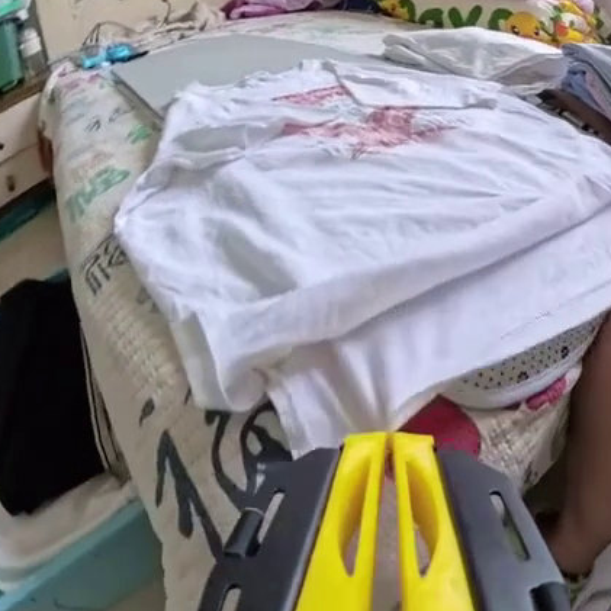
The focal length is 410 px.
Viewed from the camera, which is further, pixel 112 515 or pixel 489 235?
pixel 112 515

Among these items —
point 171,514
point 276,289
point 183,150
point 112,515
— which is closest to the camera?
point 171,514

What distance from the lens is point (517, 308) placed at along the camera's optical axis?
269 millimetres

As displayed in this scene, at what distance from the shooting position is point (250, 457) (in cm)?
21.7

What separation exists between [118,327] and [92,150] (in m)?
0.57

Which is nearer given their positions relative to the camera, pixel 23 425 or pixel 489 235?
pixel 489 235

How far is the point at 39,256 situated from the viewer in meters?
1.52

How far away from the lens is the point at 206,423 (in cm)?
24.0

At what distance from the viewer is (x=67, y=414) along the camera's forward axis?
0.56 metres

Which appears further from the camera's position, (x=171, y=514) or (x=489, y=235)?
(x=489, y=235)

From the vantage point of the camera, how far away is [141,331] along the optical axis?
0.32 m

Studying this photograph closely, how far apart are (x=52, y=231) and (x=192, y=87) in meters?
1.14

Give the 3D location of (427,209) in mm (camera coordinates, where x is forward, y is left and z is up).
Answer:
(348, -102, 87)

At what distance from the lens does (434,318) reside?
25.9 cm

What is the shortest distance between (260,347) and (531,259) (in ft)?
0.75

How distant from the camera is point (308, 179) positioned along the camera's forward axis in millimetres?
398

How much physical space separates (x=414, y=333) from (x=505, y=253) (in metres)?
0.12

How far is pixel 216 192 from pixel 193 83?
62.5 cm

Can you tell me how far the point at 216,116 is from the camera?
0.64 m

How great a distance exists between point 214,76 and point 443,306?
88.8 centimetres

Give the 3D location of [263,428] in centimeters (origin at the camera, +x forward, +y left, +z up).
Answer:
(22.5, 2.5, -6.9)

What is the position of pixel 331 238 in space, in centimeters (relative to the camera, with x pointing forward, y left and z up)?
(31.6, -1.9, 5.1)

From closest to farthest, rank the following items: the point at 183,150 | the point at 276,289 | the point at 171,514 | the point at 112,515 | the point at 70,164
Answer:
the point at 171,514, the point at 276,289, the point at 112,515, the point at 183,150, the point at 70,164
